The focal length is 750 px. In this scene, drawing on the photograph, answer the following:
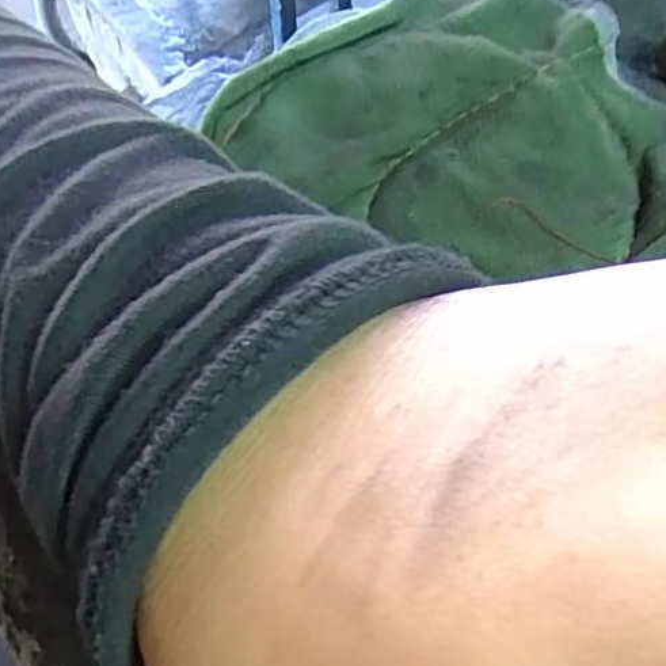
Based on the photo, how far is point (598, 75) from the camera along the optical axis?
211 mm

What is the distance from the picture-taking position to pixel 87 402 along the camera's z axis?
0.291 feet

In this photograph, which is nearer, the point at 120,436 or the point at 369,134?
the point at 120,436

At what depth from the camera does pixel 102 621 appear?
0.274 ft

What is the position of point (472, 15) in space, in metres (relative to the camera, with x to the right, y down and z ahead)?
(0.042, -0.094, 0.225)

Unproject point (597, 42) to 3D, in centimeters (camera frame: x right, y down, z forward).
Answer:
(7.4, -8.1, 21.0)

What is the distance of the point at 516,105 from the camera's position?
0.203 meters

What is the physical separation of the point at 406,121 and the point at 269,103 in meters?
0.037

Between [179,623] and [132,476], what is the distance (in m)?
0.016

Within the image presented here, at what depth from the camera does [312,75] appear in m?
0.207

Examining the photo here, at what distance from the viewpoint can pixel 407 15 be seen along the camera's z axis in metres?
0.222

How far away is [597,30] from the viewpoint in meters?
0.208

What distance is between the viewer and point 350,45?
0.214 m

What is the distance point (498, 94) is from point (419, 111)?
23 mm

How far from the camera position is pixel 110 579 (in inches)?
3.19

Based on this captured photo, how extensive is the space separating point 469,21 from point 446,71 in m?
0.028

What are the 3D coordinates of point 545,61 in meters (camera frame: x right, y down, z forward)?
(0.059, -0.075, 0.209)

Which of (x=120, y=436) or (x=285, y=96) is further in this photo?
(x=285, y=96)

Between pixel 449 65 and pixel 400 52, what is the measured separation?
0.014 metres
